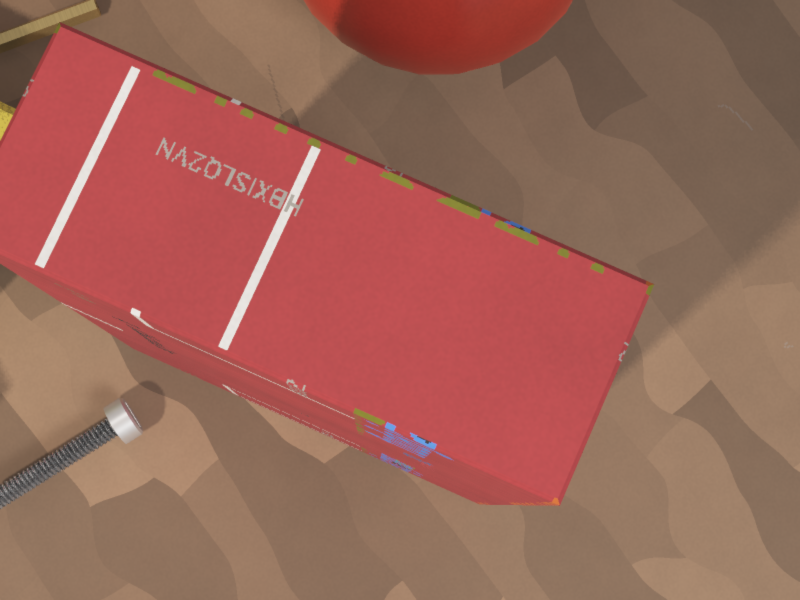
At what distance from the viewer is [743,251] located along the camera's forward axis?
0.406m

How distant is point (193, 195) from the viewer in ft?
0.751

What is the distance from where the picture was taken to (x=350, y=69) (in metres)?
0.411

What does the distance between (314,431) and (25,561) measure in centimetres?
8.4

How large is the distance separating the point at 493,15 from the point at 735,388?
0.124 metres

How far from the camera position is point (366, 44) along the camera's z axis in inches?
14.49

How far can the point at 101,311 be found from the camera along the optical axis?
10.44 inches

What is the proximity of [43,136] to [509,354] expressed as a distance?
8.0 cm

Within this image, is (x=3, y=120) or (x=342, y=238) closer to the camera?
(x=342, y=238)

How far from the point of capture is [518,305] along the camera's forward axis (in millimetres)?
227

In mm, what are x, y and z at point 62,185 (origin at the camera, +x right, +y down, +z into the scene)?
(-52, -18, 229)

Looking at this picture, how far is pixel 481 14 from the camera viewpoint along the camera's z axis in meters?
0.353

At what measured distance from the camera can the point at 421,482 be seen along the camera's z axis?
39.6 cm

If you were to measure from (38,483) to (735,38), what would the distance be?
22.6 cm

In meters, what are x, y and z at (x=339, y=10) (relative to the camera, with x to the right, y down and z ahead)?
(-0.015, -0.071, 0.362)

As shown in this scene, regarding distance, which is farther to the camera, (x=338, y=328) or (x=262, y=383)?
(x=262, y=383)
